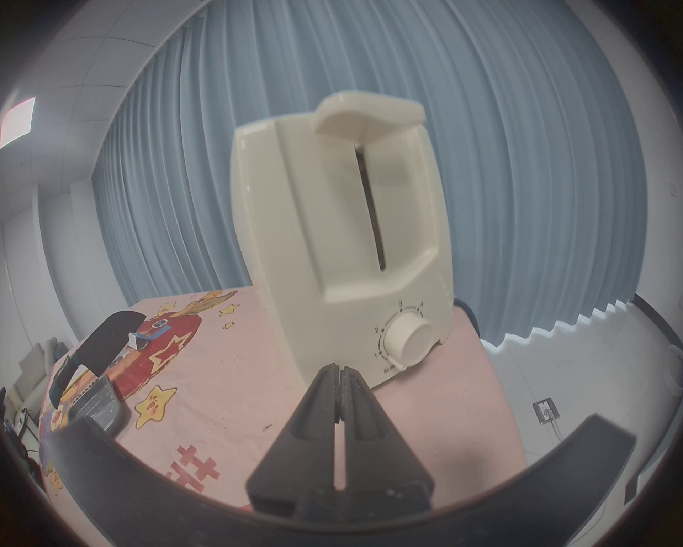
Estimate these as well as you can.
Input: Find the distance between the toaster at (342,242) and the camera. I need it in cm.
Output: 8.3 cm
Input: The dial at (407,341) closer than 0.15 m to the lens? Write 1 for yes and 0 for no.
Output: 1
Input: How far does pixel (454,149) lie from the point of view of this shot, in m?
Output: 0.583 m
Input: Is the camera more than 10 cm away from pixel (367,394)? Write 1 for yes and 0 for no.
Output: 0
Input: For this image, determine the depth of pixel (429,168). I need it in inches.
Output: 3.6 in
